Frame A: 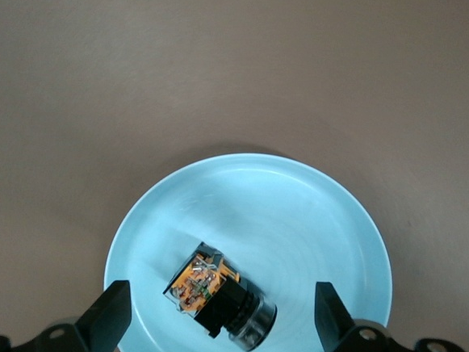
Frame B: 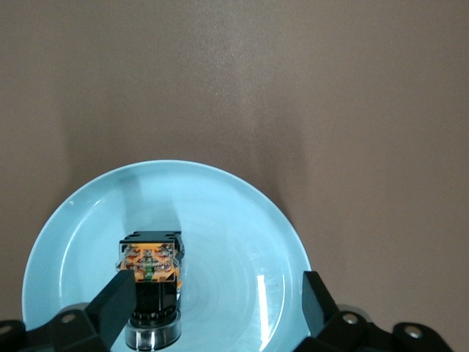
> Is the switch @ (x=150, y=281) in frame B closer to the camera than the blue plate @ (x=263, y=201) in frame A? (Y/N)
Y
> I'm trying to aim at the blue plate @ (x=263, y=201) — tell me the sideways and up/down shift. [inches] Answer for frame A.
1.0 in right, 1.7 in up
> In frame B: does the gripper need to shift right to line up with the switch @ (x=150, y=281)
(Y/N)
N
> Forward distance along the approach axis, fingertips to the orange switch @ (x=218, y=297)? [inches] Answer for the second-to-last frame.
About 1.1 in
